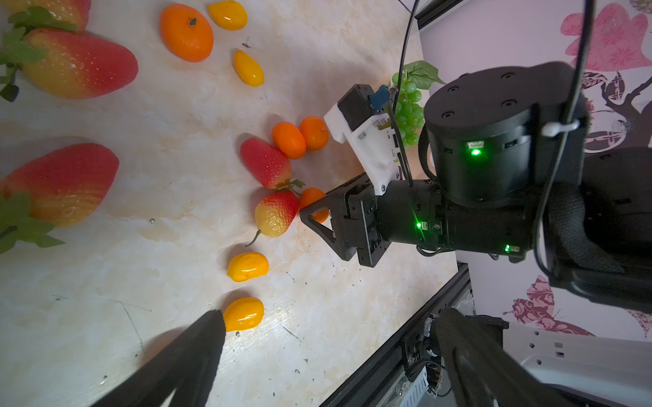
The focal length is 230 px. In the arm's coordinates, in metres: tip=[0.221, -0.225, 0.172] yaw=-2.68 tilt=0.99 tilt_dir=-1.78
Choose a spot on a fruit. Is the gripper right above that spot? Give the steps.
Fruit: at (186, 31)
Spot straight below the gripper: (207, 288)
Offset right in the picture ~ -0.051 m
Offset up in the picture ~ 0.202 m
Picture right, in the arm's axes = (cos(yaw), sin(yaw)) = (cos(-2.68), sin(-2.68)) = (-0.895, -0.445)
Picture up, in the arm's axes = (-sin(yaw), cos(yaw)) = (0.445, -0.895)
Move = offset right * picture right + offset up * picture up = -0.051 * (-0.895, -0.445) + 0.202 * (0.445, -0.895) = (0.136, -0.158) m
Goal = tip + move = (0.221, -0.225) + (0.136, -0.158) = (0.357, -0.383) m
Length of the move = sqrt(0.136**2 + (-0.158)**2) = 0.208 m
Lined up (within 0.02 m)? 0.208 >= 0.02, so no
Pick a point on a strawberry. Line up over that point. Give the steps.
Strawberry: at (277, 208)
Spot straight below the gripper: (207, 288)
Offset right in the picture ~ 0.047 m
Offset up in the picture ~ 0.070 m
Picture right, in the arm's axes = (cos(yaw), sin(yaw)) = (cos(-2.68), sin(-2.68)) = (-0.895, -0.445)
Picture up, in the arm's axes = (-sin(yaw), cos(yaw)) = (0.445, -0.895)
Move = offset right * picture right + offset up * picture up = 0.047 * (-0.895, -0.445) + 0.070 * (0.445, -0.895) = (-0.011, -0.084) m
Goal = tip + move = (0.221, -0.225) + (-0.011, -0.084) = (0.210, -0.309) m
Length of the move = sqrt((-0.011)**2 + (-0.084)**2) = 0.085 m
Lined up before the move (within 0.02 m)? 0.085 >= 0.02, so no
